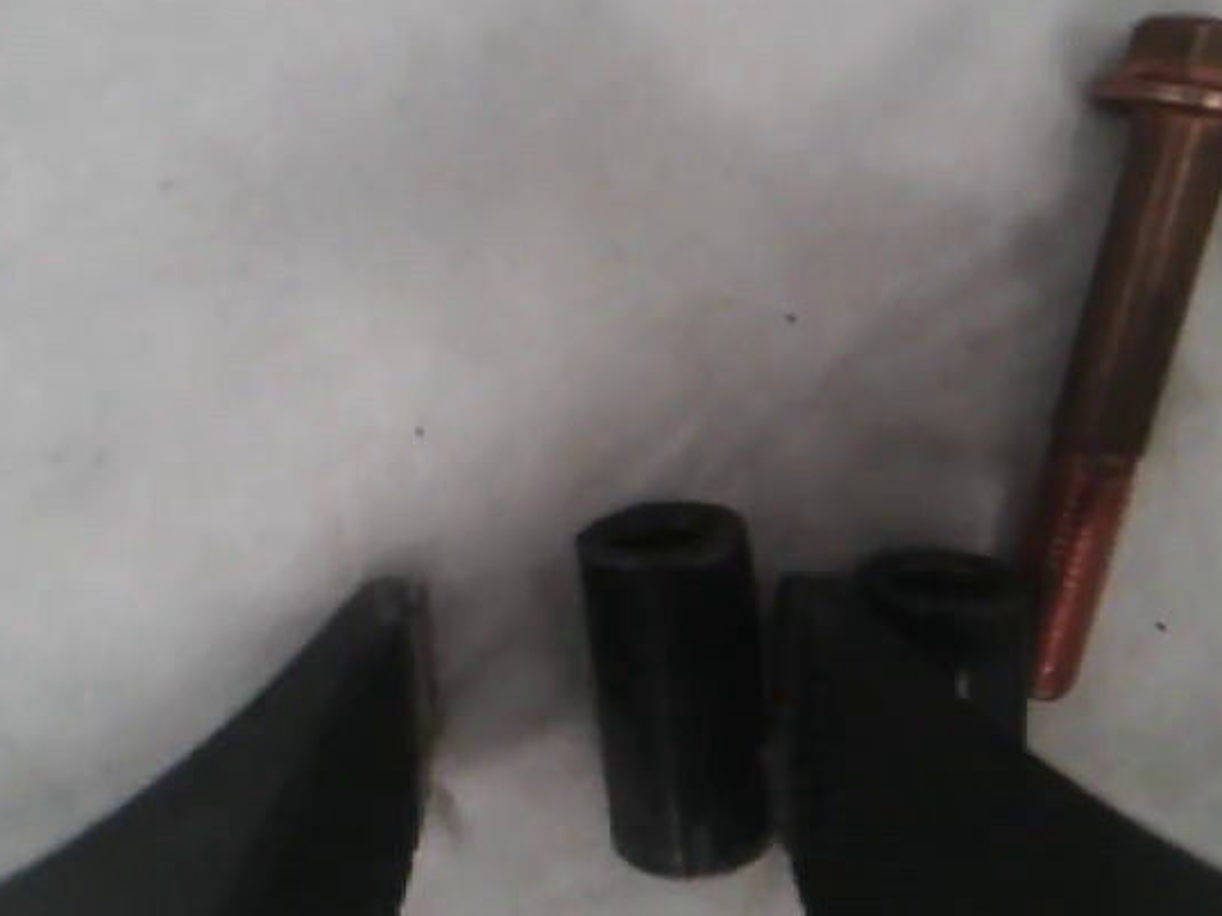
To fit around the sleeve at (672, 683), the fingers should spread 0.7 inches.
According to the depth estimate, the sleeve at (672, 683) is 4.3 inches from the camera.
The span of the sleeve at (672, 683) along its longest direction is 1.4 inches.
